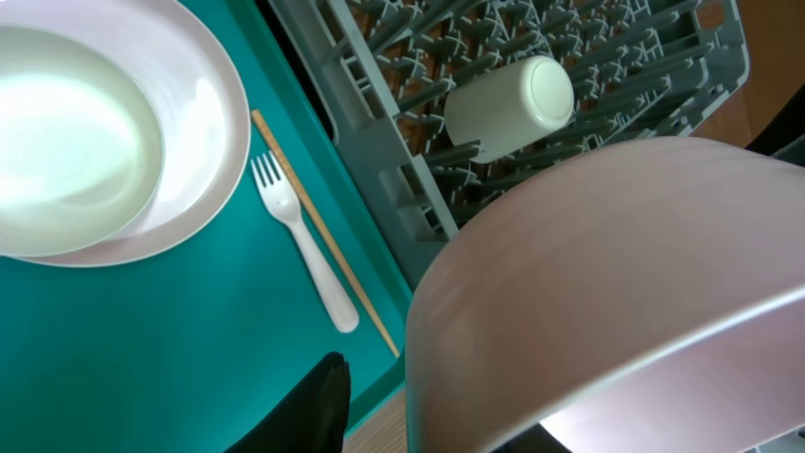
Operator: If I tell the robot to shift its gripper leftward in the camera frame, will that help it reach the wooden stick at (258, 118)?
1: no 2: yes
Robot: 2
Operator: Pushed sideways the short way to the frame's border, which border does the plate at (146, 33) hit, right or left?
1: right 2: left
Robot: 2
